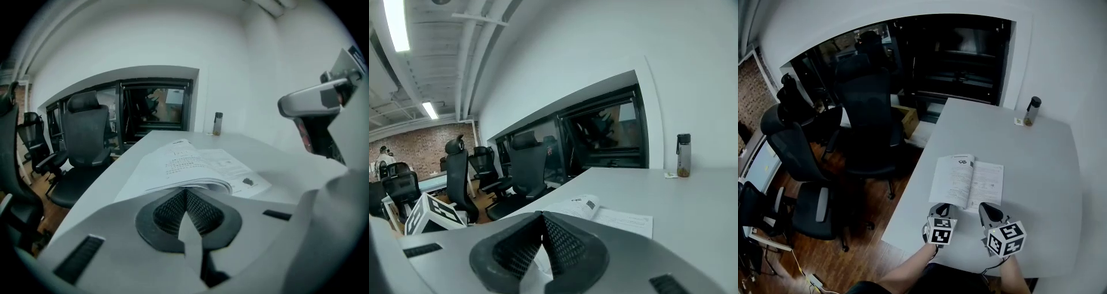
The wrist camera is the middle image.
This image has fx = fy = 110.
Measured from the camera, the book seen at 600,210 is 0.33 meters away.
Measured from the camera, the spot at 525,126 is 2.02 meters away.
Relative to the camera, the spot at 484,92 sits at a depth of 2.61 meters.
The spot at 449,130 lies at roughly 3.00 meters from the camera.
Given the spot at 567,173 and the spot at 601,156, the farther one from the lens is the spot at 567,173.
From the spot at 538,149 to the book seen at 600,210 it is 0.89 meters.
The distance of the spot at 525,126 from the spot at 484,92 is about 1.82 meters.
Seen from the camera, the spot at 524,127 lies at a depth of 2.07 meters.
